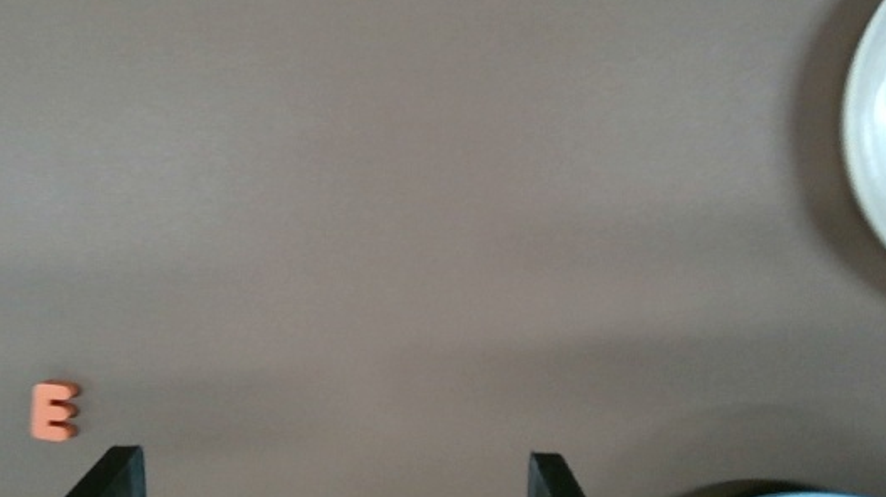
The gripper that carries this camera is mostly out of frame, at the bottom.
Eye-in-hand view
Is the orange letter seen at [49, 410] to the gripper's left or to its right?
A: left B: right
A
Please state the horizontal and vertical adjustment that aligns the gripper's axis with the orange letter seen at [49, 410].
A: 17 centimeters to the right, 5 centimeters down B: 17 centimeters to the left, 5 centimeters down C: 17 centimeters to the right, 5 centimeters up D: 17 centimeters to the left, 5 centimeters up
B
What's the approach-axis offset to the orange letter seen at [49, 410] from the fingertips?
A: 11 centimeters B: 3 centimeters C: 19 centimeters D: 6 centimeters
C
